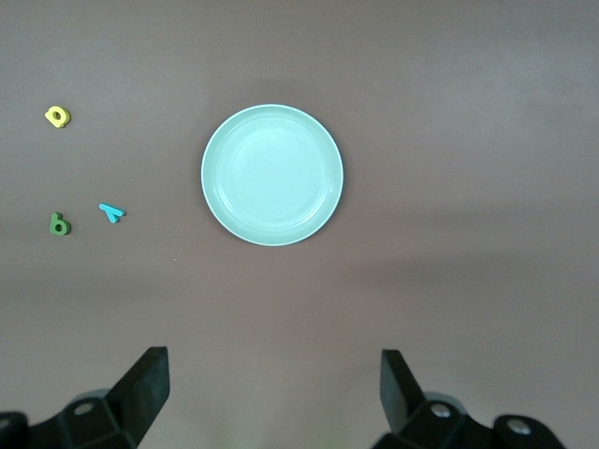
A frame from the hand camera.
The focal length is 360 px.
Question: Tell me the width of the mint green plate in the real world. Roughly is fine. Don't use digits.
Answer: Twenty centimetres.

Question: Find the depth of the mint green plate. Roughly is fine. Don't use digits.
Answer: Fifty-two centimetres.

